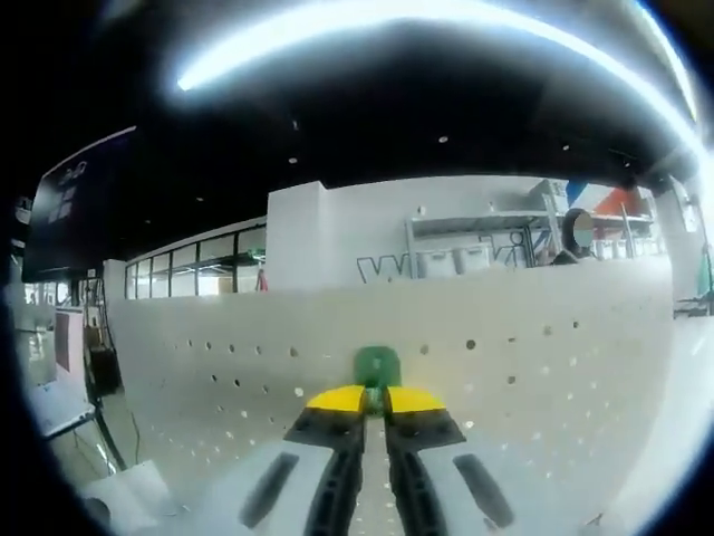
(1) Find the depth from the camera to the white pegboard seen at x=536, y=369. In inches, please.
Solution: 4.2
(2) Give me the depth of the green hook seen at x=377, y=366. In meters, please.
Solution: 0.119
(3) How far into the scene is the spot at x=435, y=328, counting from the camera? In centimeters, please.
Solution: 11.8
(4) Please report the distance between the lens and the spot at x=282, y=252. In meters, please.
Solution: 2.668
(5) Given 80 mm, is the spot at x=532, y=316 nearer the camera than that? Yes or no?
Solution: no
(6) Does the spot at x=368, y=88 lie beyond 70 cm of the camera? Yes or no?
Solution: yes
